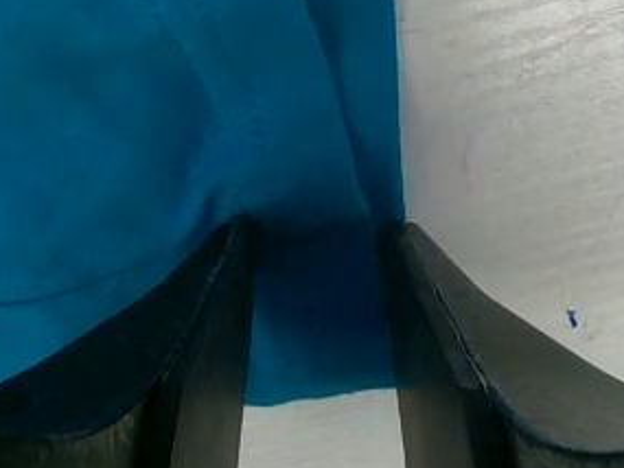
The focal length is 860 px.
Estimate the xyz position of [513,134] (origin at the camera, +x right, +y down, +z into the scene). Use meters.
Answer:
(0.033, -0.016, 0.141)

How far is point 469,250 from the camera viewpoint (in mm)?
153

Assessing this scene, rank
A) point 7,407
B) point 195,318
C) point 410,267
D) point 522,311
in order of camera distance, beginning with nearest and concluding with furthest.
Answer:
point 7,407
point 195,318
point 410,267
point 522,311

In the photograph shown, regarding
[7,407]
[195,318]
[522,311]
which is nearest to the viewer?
[7,407]

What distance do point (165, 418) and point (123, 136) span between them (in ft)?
0.247

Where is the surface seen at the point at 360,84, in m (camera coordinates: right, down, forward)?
(0.008, -0.024, 0.136)

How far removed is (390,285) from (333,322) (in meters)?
0.019

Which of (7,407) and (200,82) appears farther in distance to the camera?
(200,82)

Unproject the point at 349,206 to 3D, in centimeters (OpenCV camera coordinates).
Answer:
(0.6, -0.5, 14.8)

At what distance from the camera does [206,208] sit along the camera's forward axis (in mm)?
149

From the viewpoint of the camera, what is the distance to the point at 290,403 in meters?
0.173

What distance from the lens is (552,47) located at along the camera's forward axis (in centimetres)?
13.3

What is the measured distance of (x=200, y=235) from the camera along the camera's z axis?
152mm

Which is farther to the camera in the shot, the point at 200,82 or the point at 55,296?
the point at 55,296

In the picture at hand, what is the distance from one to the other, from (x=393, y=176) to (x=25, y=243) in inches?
2.60

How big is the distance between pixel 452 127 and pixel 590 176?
0.083 ft

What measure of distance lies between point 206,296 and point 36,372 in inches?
1.07

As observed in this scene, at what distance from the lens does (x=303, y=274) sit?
0.156 metres

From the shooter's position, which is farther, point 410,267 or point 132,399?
point 410,267

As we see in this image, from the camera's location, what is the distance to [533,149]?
0.466 feet

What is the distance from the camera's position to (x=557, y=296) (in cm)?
15.7

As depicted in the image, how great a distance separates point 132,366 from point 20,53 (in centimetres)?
7.0

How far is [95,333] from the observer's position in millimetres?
98
